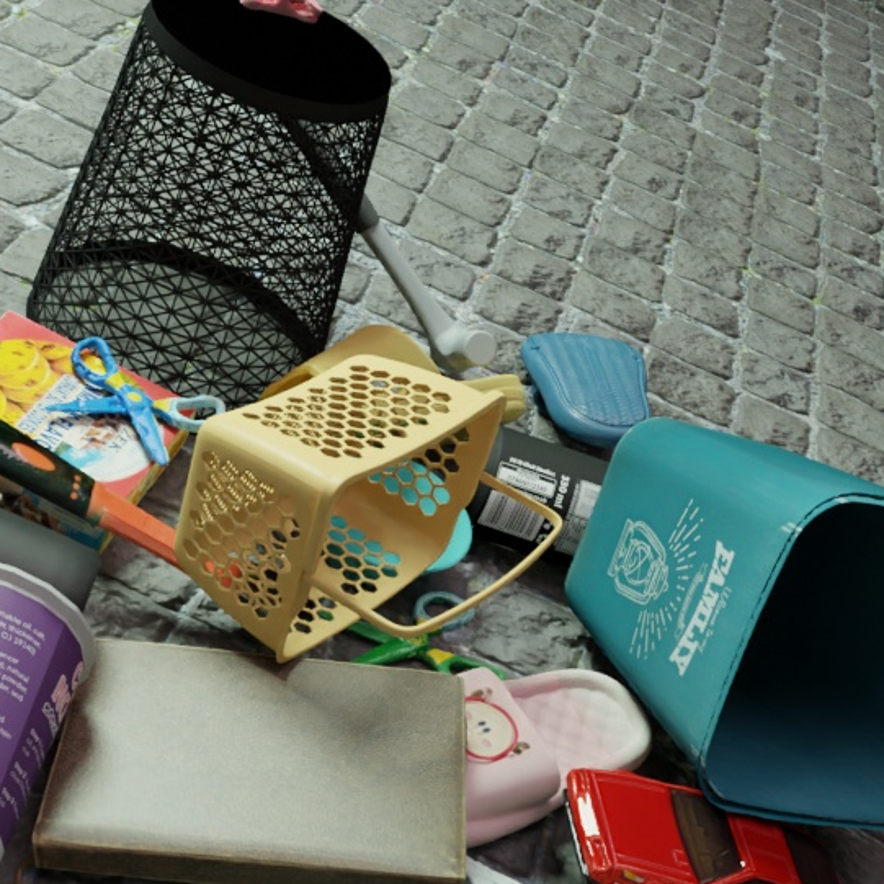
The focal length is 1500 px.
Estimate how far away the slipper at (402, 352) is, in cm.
104.5
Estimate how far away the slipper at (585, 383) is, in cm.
120.2
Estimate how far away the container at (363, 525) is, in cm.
84.3
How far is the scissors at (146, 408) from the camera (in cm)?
95.7
